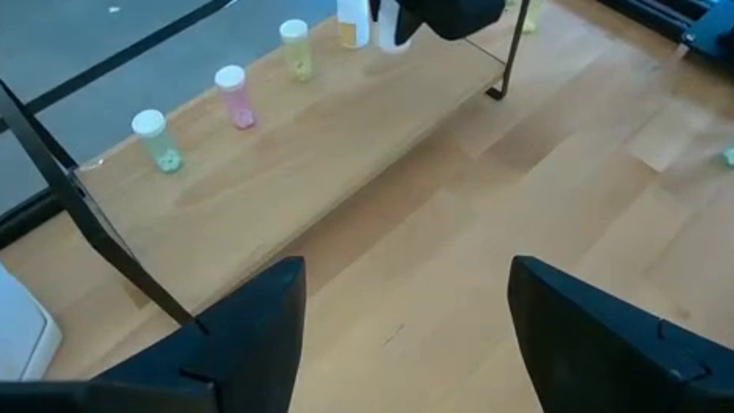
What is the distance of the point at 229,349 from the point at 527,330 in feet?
0.18

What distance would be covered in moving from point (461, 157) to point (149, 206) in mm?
310

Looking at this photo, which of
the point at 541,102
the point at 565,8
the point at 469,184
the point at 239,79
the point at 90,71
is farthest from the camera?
the point at 90,71

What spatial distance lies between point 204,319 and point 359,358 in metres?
0.37

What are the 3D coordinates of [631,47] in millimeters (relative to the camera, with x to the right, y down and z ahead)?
(322, -193, 616)

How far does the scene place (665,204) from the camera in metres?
0.50

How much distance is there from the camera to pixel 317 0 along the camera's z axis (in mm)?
2026

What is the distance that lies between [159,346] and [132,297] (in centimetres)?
43.5

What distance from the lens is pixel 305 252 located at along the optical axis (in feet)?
1.57

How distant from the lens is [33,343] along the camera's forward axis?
0.41 meters

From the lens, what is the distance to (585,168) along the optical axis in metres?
0.52

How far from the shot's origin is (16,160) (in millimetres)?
1600

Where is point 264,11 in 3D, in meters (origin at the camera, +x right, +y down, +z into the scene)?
(-0.410, -0.775, 1.995)

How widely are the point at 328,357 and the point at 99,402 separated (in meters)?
0.40

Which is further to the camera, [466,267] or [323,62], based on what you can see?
[323,62]

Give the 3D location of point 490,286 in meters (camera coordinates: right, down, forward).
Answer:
(0.110, 0.071, 0.457)

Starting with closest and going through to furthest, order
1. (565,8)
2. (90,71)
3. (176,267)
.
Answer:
(176,267), (565,8), (90,71)

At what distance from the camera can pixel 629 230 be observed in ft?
1.59

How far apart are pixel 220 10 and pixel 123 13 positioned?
0.40 metres

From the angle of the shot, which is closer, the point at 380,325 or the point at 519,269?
the point at 519,269

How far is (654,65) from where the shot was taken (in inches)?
23.65

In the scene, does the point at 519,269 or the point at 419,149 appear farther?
the point at 419,149

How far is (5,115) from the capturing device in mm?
330
